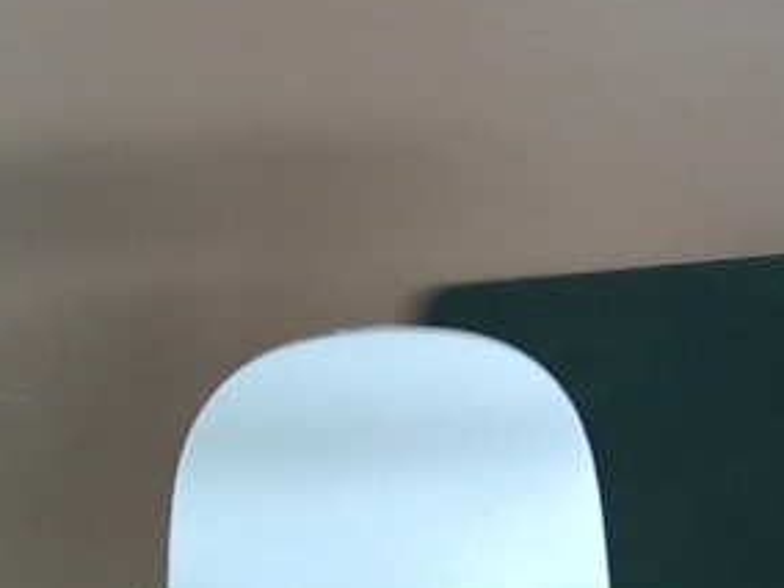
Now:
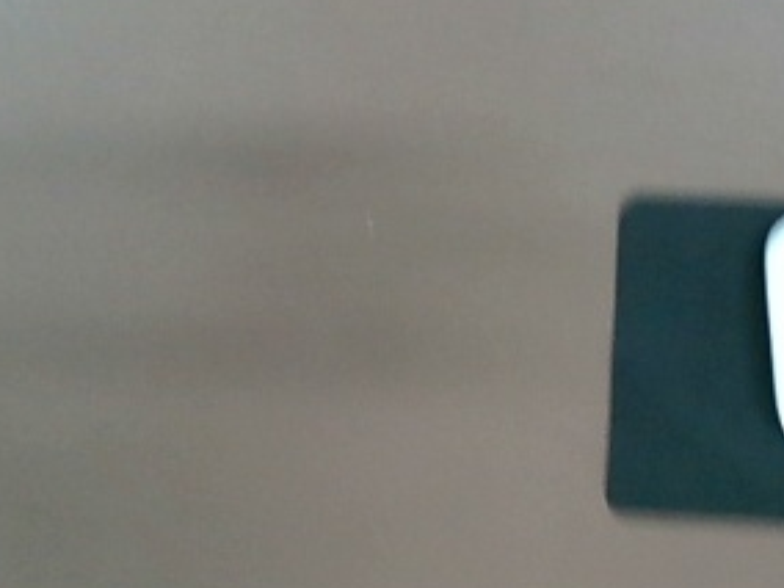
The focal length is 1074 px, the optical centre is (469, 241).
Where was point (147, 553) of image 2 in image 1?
out of view
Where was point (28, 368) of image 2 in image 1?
out of view
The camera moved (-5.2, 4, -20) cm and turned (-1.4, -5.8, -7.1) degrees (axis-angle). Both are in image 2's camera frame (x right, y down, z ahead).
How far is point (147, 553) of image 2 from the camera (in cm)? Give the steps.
In image 1: out of view, so can't triangulate
Estimated depth ≈ 56.9 cm
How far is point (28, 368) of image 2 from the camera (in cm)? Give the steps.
In image 1: out of view, so can't triangulate
Estimated depth ≈ 55.1 cm
